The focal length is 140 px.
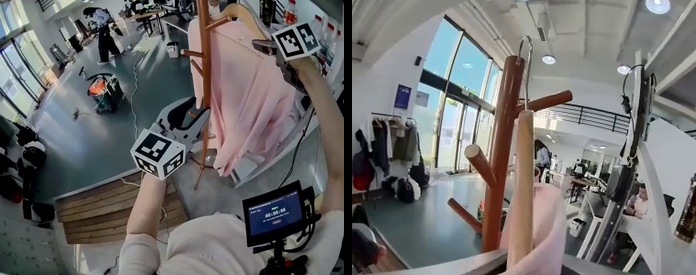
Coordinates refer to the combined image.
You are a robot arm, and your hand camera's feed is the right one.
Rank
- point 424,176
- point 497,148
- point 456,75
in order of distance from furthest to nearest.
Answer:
1. point 456,75
2. point 424,176
3. point 497,148

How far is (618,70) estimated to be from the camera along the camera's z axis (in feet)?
15.180

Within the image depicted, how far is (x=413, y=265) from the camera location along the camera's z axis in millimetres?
762

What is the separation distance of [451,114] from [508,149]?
14.470 feet

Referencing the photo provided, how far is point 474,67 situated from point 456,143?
264.3 cm

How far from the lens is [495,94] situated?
584.8 cm

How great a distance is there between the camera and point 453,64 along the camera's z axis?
12.311 feet

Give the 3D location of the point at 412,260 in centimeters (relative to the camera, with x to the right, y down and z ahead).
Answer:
(-119.5, 117.0, 80.5)

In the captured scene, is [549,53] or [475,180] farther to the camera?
[549,53]

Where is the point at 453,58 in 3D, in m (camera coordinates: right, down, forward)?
(-1.924, -2.325, 3.632)

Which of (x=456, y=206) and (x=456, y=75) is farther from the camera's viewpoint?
(x=456, y=75)

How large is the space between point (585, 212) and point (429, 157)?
4.053 m

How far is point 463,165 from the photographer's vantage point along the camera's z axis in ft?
14.847

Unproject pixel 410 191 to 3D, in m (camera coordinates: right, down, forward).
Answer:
(-2.025, 0.816, 1.900)

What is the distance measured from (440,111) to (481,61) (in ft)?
8.333

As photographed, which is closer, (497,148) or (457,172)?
(497,148)

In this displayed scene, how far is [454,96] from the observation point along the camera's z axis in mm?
3935

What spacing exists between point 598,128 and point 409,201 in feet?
20.430

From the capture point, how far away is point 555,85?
237.79 inches

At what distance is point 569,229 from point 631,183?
2.324 m

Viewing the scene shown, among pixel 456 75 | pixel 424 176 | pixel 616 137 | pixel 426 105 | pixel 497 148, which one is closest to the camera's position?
pixel 497 148

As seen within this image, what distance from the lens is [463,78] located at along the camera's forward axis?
4225 millimetres

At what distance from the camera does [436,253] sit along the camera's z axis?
1025mm
